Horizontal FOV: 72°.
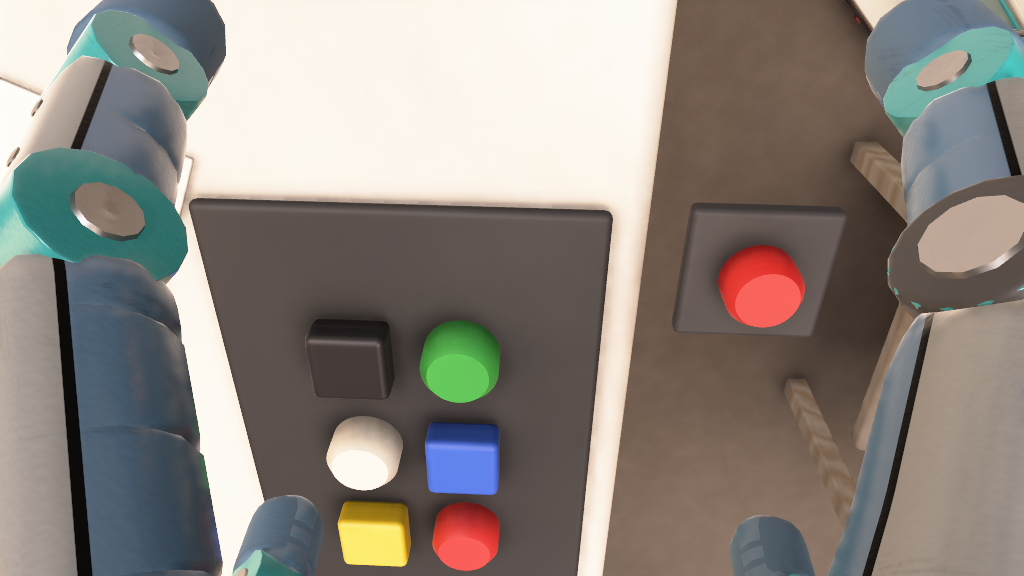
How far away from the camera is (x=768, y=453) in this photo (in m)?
1.485

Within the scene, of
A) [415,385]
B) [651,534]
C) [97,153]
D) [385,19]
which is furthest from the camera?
[651,534]

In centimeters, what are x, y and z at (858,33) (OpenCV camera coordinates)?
(50.3, -36.9, 103.0)

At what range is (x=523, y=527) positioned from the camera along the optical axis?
1.457 feet

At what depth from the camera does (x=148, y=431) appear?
52mm

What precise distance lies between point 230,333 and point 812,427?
113.8cm

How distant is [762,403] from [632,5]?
1263mm

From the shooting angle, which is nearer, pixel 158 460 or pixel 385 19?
pixel 158 460

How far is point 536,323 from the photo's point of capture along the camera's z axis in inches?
14.16

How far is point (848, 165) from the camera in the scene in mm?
1139

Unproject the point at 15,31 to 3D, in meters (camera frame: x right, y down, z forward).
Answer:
(-0.209, -0.108, 0.300)

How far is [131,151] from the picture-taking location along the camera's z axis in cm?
6.8

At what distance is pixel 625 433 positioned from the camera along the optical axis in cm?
147.2

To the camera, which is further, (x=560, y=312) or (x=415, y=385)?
(x=415, y=385)

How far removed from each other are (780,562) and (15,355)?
0.132 metres

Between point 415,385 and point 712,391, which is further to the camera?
point 712,391

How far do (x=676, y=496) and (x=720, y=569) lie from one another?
11.12 inches

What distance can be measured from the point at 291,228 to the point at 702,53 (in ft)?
2.876

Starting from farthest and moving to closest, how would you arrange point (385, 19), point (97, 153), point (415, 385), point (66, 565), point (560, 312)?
point (415, 385) > point (560, 312) > point (385, 19) > point (97, 153) > point (66, 565)

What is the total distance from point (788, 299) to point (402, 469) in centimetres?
23.8

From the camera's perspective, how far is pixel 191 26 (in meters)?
0.089

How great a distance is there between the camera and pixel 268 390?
0.392 metres

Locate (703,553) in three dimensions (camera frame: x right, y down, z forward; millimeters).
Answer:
(449, 623, 1666)
